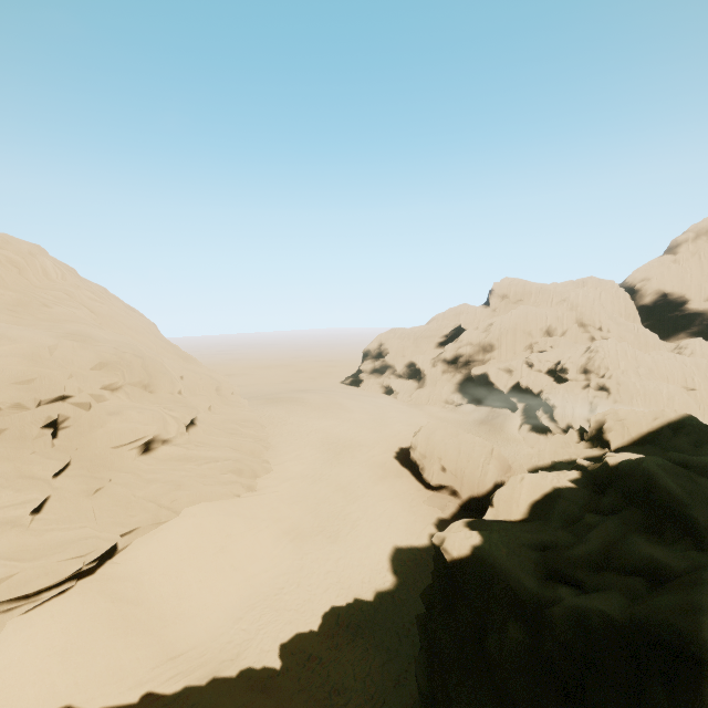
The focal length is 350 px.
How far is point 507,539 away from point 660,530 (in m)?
3.41

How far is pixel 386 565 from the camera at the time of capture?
23.2 metres

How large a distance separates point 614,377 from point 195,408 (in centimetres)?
4854

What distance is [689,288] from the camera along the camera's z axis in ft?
237

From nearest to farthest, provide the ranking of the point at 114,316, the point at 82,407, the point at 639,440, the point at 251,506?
1. the point at 82,407
2. the point at 639,440
3. the point at 251,506
4. the point at 114,316

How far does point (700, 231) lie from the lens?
256 ft

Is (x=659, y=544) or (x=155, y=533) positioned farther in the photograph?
(x=155, y=533)

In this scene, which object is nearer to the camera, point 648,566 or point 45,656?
point 648,566

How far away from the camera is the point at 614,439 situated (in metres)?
21.9

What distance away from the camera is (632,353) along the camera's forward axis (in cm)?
5338

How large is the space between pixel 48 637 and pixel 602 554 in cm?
1867

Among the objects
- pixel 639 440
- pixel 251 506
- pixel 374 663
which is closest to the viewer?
pixel 374 663

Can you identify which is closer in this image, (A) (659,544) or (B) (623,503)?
(A) (659,544)

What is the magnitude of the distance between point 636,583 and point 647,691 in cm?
176

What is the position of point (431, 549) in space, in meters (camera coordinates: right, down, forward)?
(5.57, 13.94, 25.27)

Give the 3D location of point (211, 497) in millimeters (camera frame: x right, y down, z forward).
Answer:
(-9154, 9226, 22797)

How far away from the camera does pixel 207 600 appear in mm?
18281

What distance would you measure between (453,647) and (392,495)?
22481 millimetres

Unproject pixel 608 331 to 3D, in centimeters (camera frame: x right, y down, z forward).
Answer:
(4691, -417, 6512)

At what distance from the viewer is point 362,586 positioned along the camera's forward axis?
70.1 feet

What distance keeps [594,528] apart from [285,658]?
604 inches

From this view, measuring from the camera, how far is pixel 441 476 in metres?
32.1

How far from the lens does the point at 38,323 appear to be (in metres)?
21.1
